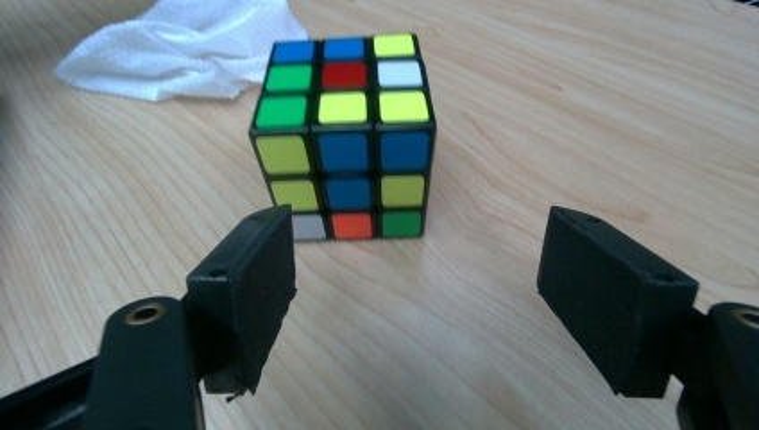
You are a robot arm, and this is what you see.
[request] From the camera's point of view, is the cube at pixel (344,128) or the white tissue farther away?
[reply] The white tissue
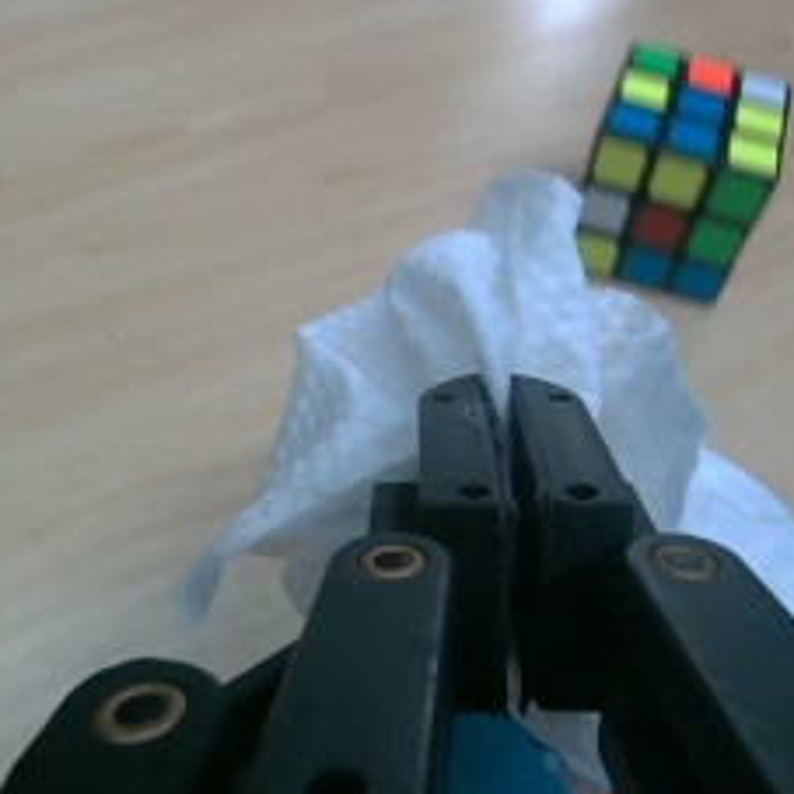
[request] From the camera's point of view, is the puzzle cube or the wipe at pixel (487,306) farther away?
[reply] The puzzle cube
